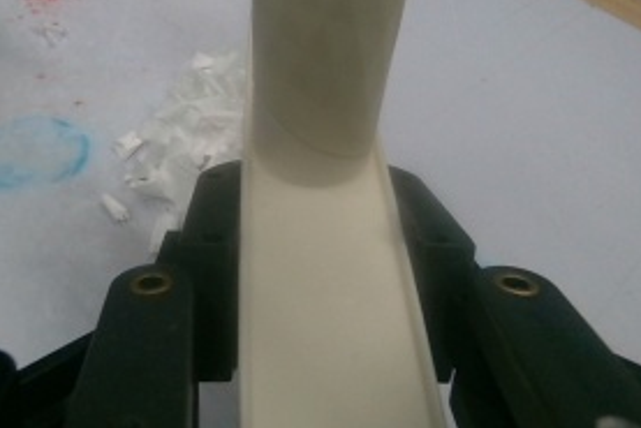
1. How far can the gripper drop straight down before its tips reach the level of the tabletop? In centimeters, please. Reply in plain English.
The fingertips are 9.4 centimeters off the tabletop.
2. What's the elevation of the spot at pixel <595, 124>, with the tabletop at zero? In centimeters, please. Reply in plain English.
The spot at pixel <595, 124> is 0.0 centimeters above the tabletop.
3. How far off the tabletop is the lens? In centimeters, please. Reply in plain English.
The camera is 18.6 centimeters above the tabletop.
